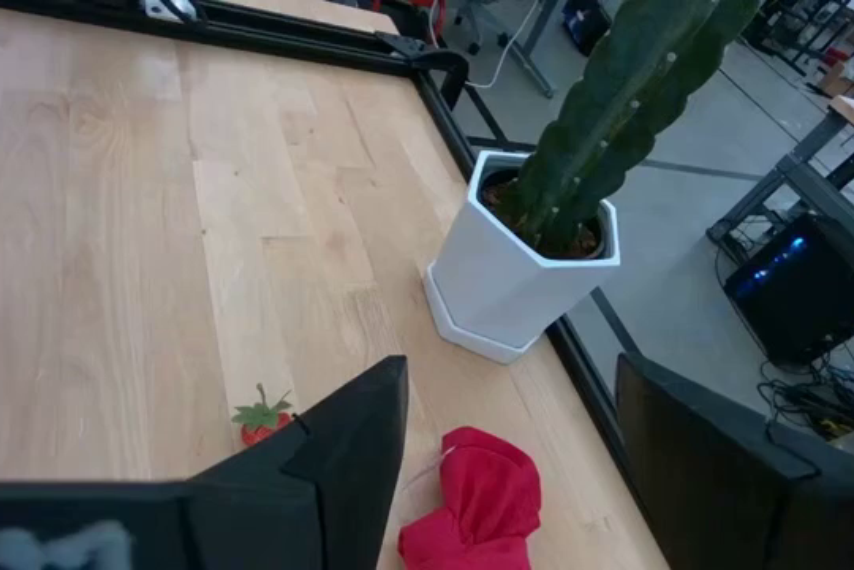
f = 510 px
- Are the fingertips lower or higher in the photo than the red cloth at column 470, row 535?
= higher
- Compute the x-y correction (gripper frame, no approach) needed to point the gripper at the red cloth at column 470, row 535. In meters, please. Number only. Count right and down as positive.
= -0.004, 0.205
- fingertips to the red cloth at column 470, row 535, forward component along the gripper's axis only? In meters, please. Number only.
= 0.151
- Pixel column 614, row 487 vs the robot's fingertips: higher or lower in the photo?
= lower
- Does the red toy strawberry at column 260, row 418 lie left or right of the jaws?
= left
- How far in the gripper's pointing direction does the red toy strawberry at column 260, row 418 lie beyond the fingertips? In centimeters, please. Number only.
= 19.7
